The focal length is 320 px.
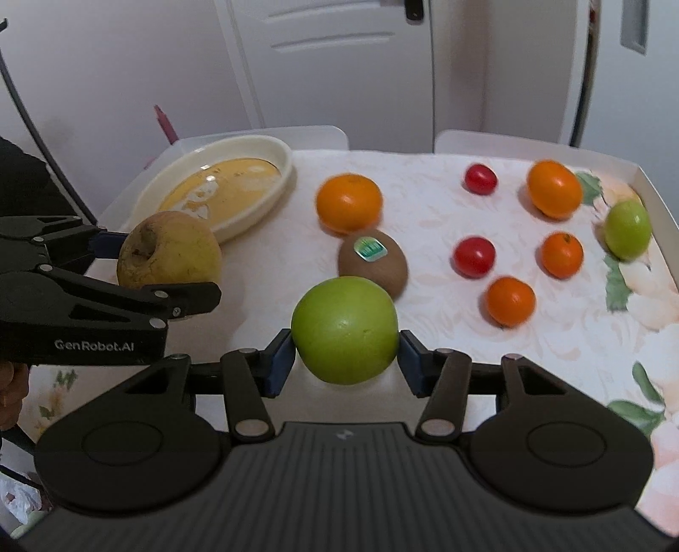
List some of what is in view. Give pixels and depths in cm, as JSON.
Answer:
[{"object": "smooth round green apple", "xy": [345, 330], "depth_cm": 11.9}, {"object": "stickered brown kiwi", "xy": [372, 260], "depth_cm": 20.6}]

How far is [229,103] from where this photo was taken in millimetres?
1142

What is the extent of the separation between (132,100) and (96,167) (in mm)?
232

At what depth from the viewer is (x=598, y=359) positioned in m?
0.162

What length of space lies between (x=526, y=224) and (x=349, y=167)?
19.7cm

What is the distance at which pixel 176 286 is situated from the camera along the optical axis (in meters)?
0.146

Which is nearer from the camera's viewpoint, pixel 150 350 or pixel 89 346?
pixel 89 346

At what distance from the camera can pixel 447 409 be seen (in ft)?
0.210

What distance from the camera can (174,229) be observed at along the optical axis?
0.537 ft

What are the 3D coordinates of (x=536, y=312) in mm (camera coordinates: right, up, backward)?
(140, -36, -198)

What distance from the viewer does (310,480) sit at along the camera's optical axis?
43mm

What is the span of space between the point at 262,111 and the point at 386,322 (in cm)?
138.4

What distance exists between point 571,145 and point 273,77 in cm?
115.8

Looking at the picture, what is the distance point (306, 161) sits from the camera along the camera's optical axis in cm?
36.5

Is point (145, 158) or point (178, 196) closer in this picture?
point (178, 196)

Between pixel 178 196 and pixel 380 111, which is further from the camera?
pixel 380 111

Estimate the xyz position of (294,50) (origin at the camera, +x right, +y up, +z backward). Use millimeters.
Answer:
(-189, 820, -1016)

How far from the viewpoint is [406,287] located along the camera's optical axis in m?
0.231
